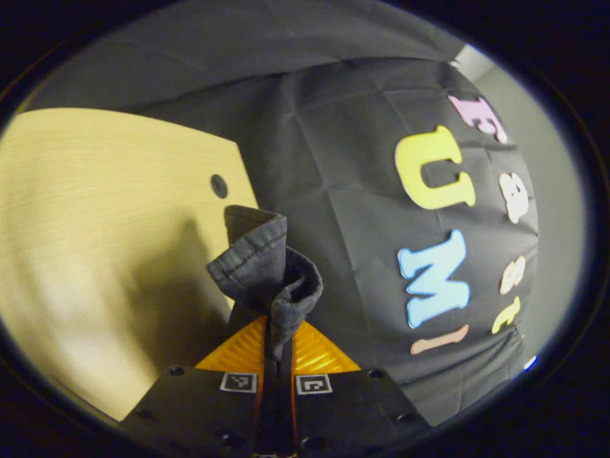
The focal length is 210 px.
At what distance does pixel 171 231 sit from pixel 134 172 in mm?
130

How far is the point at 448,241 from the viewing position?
702 mm

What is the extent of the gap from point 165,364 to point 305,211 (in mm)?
700

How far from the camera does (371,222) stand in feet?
2.45

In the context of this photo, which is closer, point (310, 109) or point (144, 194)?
point (144, 194)

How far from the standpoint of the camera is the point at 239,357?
0.239 feet

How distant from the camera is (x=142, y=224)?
22.4cm

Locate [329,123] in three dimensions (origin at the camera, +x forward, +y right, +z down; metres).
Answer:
(0.756, 0.117, -0.505)

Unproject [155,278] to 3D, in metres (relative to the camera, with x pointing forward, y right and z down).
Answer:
(0.220, -0.206, 0.079)

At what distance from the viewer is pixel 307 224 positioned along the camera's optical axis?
0.78 m

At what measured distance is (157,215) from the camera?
25.7 centimetres

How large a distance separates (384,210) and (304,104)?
2.095 ft

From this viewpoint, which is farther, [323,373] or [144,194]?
[144,194]

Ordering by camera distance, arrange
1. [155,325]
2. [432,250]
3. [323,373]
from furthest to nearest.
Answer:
1. [432,250]
2. [155,325]
3. [323,373]

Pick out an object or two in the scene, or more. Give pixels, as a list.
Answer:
- table (97, 222)
- jeans (264, 267)

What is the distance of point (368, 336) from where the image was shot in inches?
30.82

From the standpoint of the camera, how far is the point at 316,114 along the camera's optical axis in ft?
2.50

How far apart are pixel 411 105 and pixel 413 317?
1.09 metres
